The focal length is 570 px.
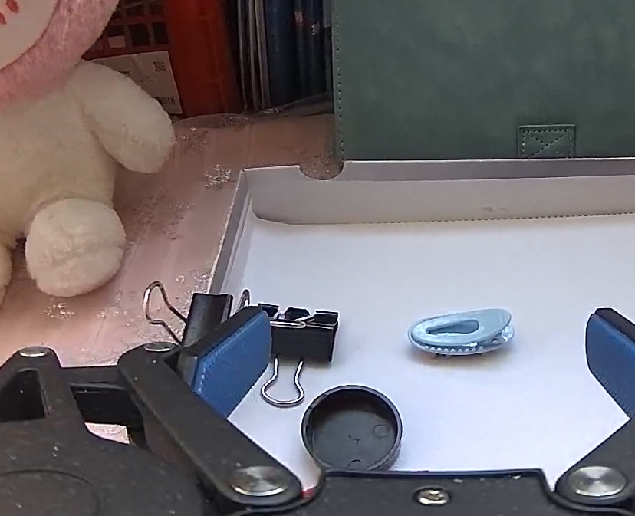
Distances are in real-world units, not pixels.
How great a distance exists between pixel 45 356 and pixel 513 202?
0.711 ft

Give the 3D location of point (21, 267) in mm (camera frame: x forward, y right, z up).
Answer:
(266, -153, -10)

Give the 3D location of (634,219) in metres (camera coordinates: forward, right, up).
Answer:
(0.251, 0.155, 0.016)

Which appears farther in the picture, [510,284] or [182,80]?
[182,80]

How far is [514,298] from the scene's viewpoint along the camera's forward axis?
23.1 cm

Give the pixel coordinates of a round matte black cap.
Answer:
(350, 429)

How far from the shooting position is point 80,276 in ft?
0.774

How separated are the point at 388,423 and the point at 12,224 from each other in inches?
7.54

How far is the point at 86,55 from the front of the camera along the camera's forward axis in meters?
0.312

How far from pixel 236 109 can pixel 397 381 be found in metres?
0.204

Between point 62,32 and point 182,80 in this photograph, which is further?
point 182,80

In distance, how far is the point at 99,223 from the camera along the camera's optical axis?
0.244 metres

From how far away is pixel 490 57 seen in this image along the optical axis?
258mm

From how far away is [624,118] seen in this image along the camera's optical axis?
261mm

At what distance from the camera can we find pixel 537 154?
271 mm

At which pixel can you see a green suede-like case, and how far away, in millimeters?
(523, 24), 251 millimeters

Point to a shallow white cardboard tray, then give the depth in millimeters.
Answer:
(514, 221), 260 millimeters

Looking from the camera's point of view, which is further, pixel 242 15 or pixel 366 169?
pixel 242 15

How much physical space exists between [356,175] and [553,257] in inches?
3.82

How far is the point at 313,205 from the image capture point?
0.872 feet
